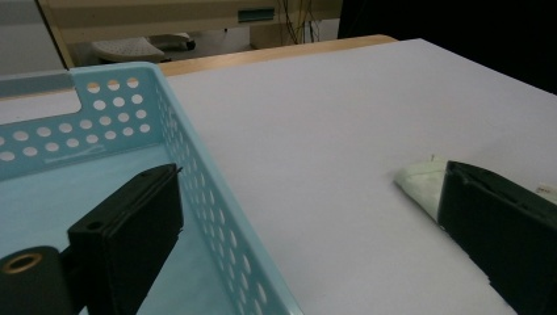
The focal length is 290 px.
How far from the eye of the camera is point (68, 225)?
211 millimetres

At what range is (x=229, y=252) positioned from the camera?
0.16 metres

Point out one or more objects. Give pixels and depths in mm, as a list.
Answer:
- basket (197, 177): 184 mm
- cloth (421, 188): 256 mm

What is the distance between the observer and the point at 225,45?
2.08 metres

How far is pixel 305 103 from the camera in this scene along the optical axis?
38.2 centimetres

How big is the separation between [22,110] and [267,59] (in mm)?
363

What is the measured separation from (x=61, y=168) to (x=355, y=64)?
443mm

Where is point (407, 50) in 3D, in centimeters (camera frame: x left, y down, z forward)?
(-26.3, -21.9, 57.8)

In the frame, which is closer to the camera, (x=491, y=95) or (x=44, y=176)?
(x=44, y=176)

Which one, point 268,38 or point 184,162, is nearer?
point 184,162

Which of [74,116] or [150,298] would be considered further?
[74,116]

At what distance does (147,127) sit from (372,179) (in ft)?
0.74

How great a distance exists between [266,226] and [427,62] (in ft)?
1.59

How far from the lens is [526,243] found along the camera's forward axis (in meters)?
0.06

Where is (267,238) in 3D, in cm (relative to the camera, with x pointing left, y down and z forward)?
(0.9, 6.3, 22.1)

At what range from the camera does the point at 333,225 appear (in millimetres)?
236

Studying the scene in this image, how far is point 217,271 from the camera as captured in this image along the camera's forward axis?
195 mm

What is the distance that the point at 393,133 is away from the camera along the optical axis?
0.34 metres
